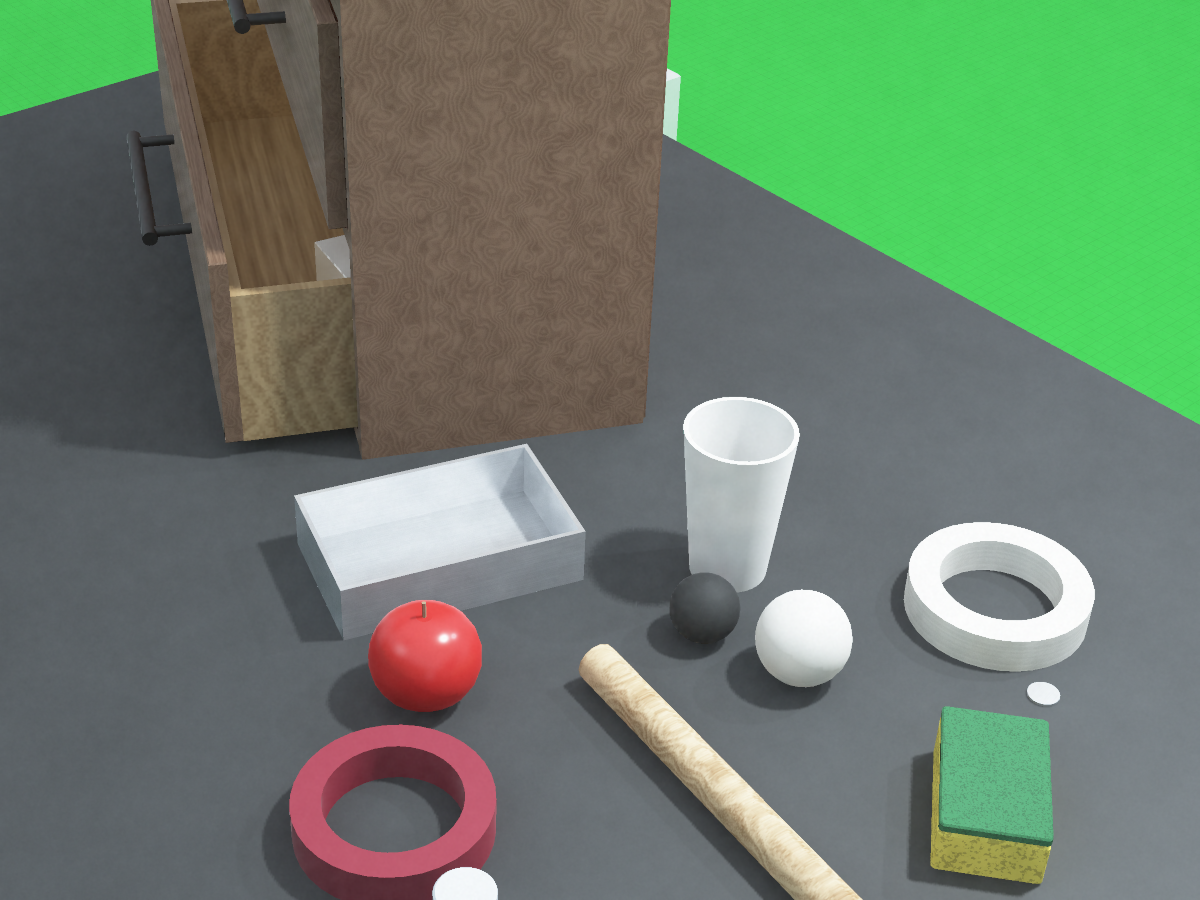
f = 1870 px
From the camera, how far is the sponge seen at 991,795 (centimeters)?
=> 99.2 centimeters.
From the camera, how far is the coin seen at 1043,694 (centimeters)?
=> 110.5 centimeters.
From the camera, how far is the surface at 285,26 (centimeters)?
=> 127.8 centimeters.
